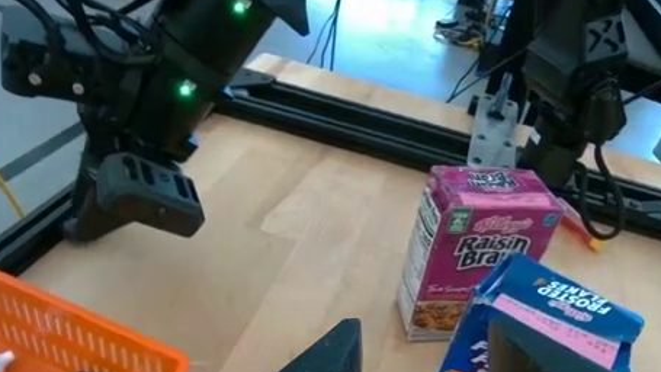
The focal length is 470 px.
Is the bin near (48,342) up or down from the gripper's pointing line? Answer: In the tool frame, pointing straight at the bin near (48,342) requires the gripper to move down.
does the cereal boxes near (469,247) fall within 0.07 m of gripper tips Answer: No.
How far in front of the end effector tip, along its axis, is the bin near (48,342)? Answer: Still 0.129 m.
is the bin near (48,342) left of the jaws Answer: Yes.
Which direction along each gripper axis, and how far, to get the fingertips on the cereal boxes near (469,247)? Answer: Move the gripper 0.043 m to the right, 0.037 m down and 0.166 m forward.
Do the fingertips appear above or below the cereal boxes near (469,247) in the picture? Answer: In the picture, the fingertips are below the cereal boxes near (469,247).
